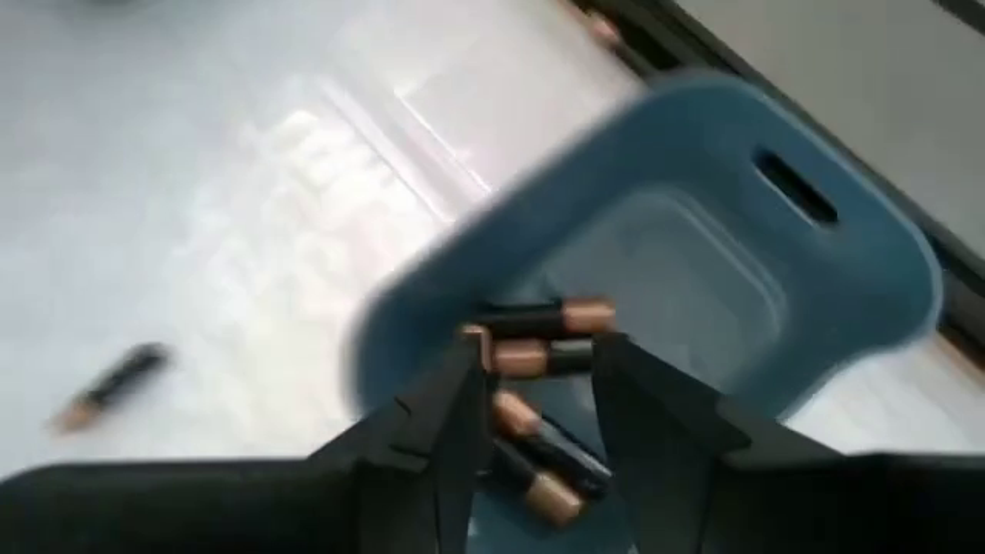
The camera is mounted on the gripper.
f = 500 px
Which way, and how far, should the hand shift sideways to be centered on the blue bin near column 724, row 263?
Answer:
78 mm to the right
What is the projected distance from the fingertips to the blue bin near column 724, row 263 along the approach direction?
Answer:
84 mm
